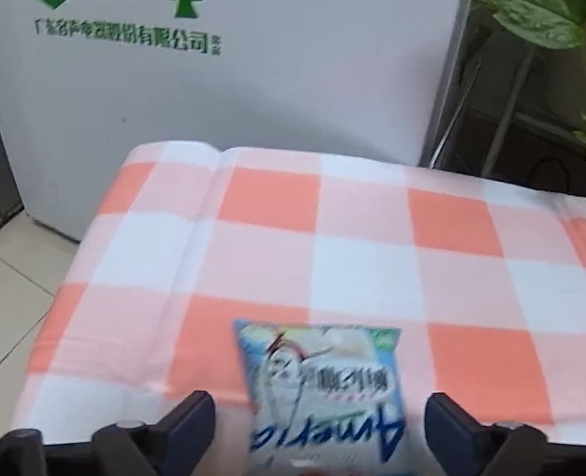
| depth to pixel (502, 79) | 515 millimetres |
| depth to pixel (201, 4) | 310 millimetres |
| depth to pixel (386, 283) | 236 millimetres |
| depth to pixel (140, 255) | 238 millimetres |
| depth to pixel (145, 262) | 235 millimetres |
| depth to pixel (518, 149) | 618 millimetres |
